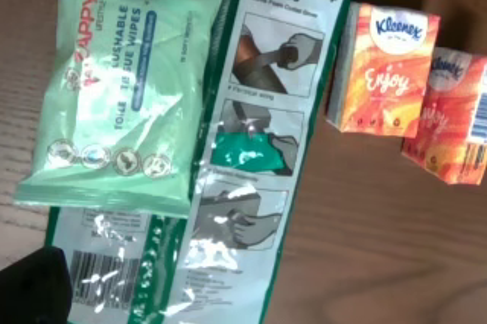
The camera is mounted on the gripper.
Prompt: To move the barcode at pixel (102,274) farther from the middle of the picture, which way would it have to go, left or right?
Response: Left.

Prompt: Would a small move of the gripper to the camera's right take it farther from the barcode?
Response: Yes.

